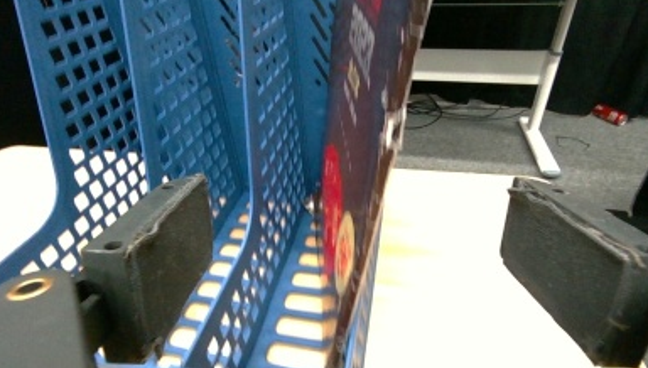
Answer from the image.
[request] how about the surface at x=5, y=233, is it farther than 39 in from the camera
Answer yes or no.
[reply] no
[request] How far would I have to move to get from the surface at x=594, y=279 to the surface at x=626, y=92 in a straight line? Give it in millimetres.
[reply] 2259
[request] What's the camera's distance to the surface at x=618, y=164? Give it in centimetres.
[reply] 149.8
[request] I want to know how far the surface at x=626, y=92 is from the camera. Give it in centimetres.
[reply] 175.7
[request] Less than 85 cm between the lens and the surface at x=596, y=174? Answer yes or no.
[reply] no
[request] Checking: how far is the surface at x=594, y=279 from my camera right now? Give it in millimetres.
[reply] 67
